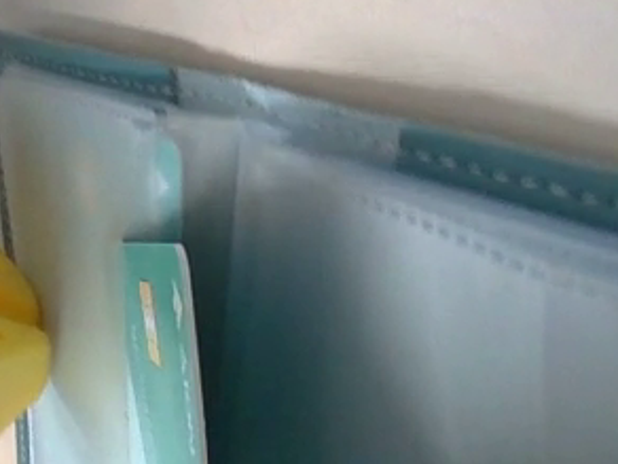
(1) Depth comparison between the point at x=98, y=87 and the point at x=498, y=240: which is farther? Reply in plain English.
Solution: Of the two, the point at x=98, y=87 and the point at x=498, y=240, the farther is the point at x=98, y=87.
(2) What's the distance from my viewpoint to the point at x=530, y=344? Reply in plain English.
Solution: The camera sees the point at x=530, y=344 at a depth of 8.7 centimetres.
(3) Find the real distance, not the image one, between the point at x=240, y=350 and the point at x=94, y=323. Reply in plain English.
Solution: Going straight from the point at x=240, y=350 to the point at x=94, y=323 covers 3.3 centimetres.
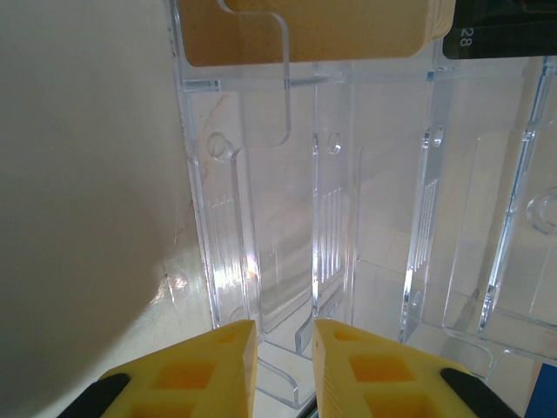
(4) What's the distance from my viewpoint to the point at x=16, y=289? Reply in plain English.
Solution: The camera sees the point at x=16, y=289 at a depth of 6.9 centimetres.
(5) Find the real distance, not the image one, between the point at x=211, y=185 and the point at x=16, y=289. Reply in plain English.
Solution: Going straight from the point at x=211, y=185 to the point at x=16, y=289 covers 5.1 centimetres.
